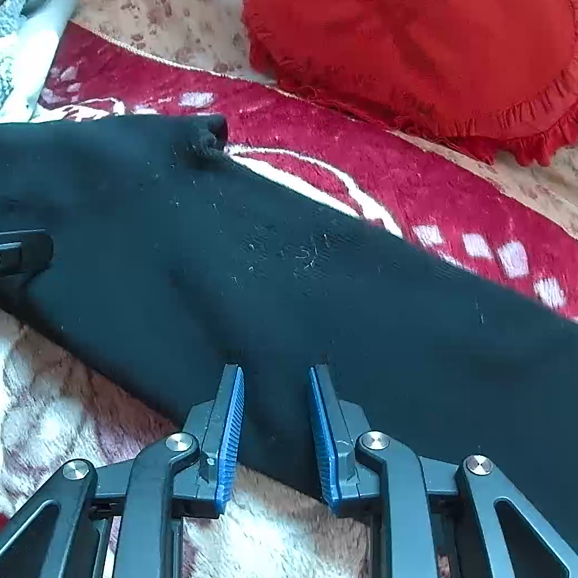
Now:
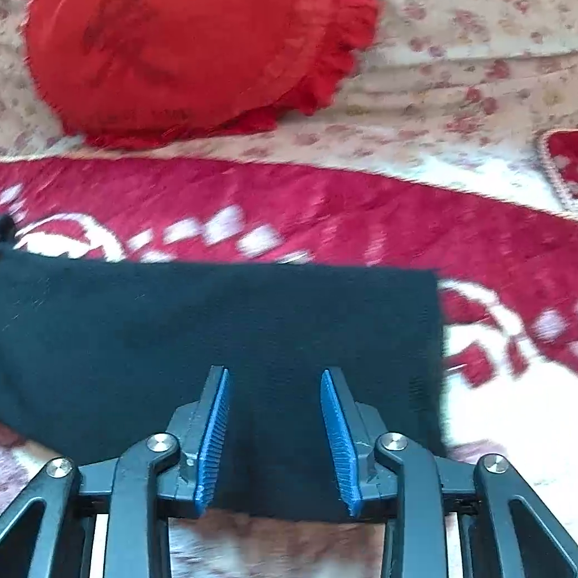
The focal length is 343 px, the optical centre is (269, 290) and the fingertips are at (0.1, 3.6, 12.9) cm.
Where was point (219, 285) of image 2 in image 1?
[547, 335]
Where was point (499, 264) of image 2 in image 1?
out of view
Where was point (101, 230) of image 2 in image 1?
[368, 198]
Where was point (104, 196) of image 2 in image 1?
[359, 157]
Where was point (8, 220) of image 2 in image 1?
[224, 127]
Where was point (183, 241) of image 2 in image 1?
[480, 259]
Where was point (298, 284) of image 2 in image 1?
out of view
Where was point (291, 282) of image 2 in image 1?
out of view
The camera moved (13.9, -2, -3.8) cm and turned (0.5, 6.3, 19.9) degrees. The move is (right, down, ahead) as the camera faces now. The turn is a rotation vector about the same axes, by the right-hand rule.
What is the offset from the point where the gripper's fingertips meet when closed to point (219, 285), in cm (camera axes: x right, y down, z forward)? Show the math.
In image 1: (547, 335)
Lens distortion: too large to triangulate
Depth ≈ 16.5 cm
Right of the camera = (x − centre x) × depth / focal length = (219 − 269) × 16.5 / 343 = -2.4 cm
Down from the camera = (y − centre y) × depth / focal length = (285 − 290) × 16.5 / 343 = -0.2 cm
From the fingertips = (right, down, depth) − fingertips = (-2.4, -0.2, 16.5) − (0.1, 3.6, 12.9) = (-2.5, -3.8, 3.6) cm
If I closed now, would that point be between the fingertips? no
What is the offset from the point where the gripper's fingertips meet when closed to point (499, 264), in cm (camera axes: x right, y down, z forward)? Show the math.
In image 1: out of view, so can't triangulate
Depth ≈ 16.9 cm
Right of the camera ≈ 13.6 cm
Down from the camera ≈ -1.6 cm
From the fingertips = (right, down, depth) − fingertips = (13.6, -1.6, 16.9) − (0.1, 3.6, 12.9) = (13.5, -5.2, 4.0) cm
If I closed now, would that point be between the fingertips? no
